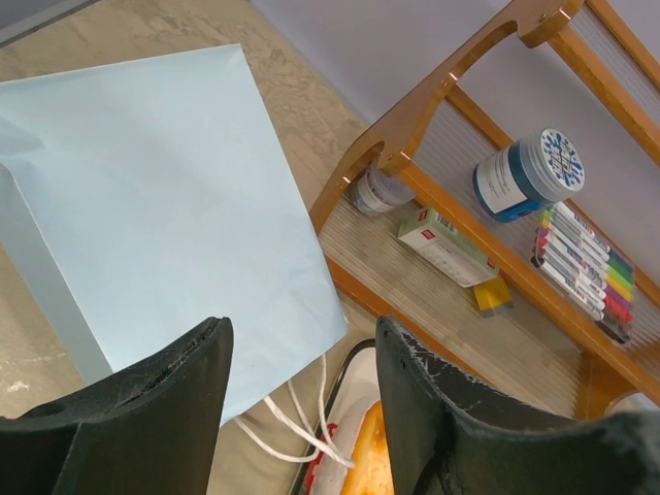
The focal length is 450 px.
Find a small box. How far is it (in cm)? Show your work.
Position in the image: (429, 234)
Edges: (408, 218), (488, 278)
Size in the image = √((488 - 408)² + (278 - 218)²) = 100 px
True size ≈ 12.0 cm
Distance from the camera = focal length × true size / size in the image = 450 × 12.0 / 100 = 54.0 cm
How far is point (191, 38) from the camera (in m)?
0.491
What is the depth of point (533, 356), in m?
0.616
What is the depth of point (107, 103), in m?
0.312
